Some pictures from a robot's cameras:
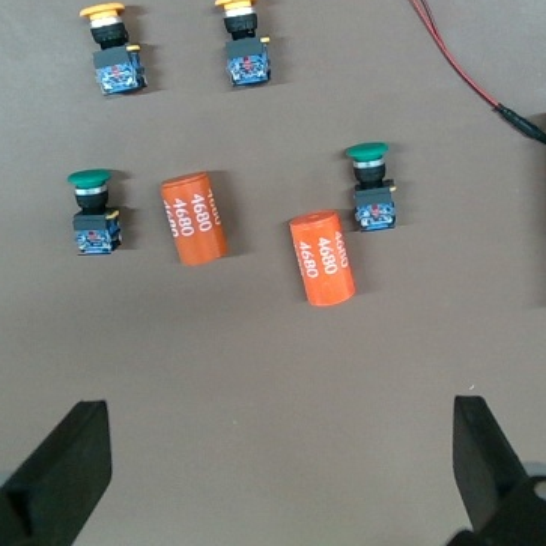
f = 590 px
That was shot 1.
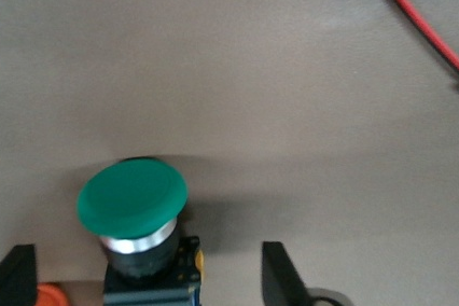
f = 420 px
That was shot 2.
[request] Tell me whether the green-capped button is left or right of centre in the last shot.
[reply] Left.
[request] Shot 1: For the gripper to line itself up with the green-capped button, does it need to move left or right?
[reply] Right.
